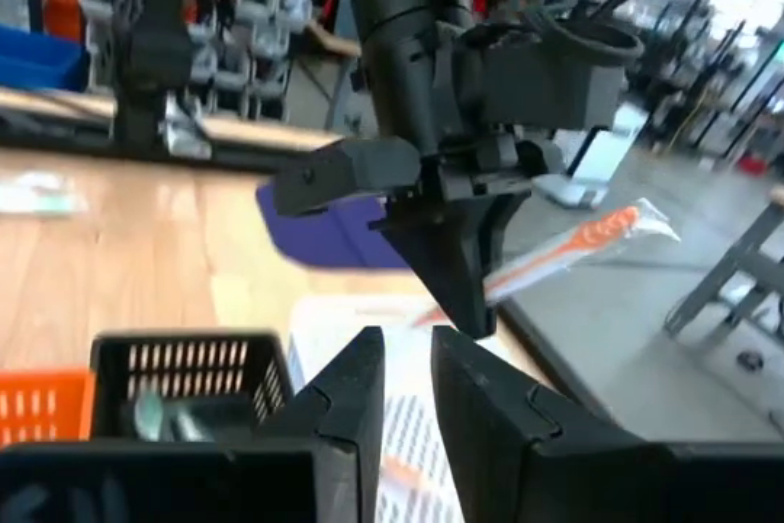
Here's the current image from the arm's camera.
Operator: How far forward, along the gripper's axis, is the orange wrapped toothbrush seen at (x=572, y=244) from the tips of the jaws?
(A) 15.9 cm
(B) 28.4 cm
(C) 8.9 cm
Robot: (C) 8.9 cm
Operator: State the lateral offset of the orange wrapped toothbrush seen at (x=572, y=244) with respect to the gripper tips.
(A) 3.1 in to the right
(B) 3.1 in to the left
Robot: (A) 3.1 in to the right
